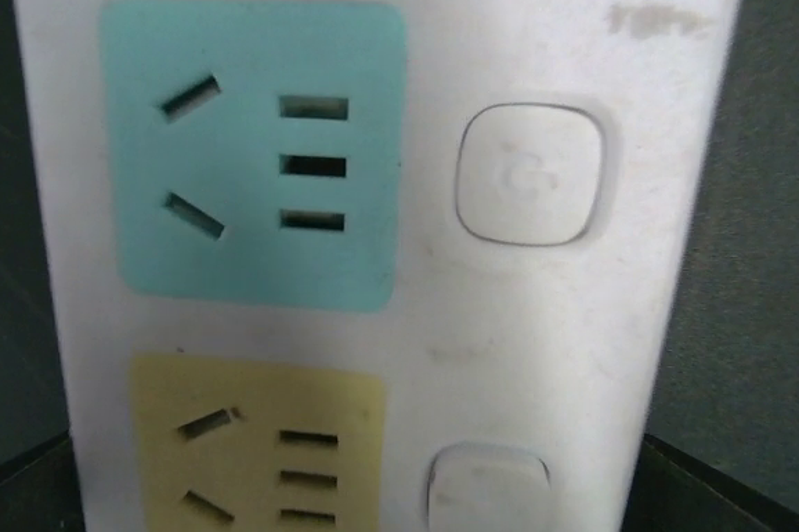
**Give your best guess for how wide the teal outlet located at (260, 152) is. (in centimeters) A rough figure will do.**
About 3 centimeters.

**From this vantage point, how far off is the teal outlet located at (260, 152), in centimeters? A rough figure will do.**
About 6 centimeters.

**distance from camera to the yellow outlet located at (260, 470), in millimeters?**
About 75 millimeters.

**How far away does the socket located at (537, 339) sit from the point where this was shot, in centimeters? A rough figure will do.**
About 6 centimeters.

